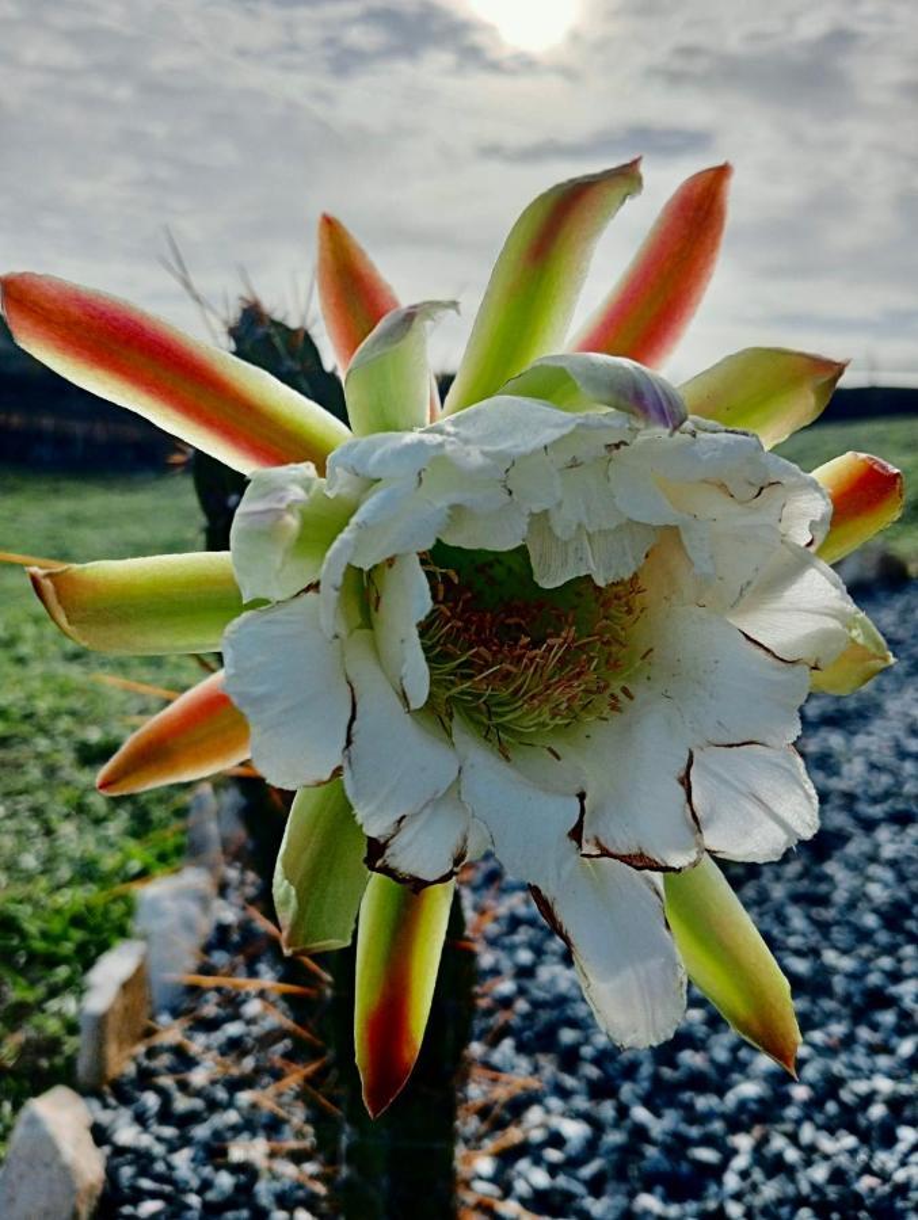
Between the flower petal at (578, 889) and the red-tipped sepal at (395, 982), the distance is 40 mm.
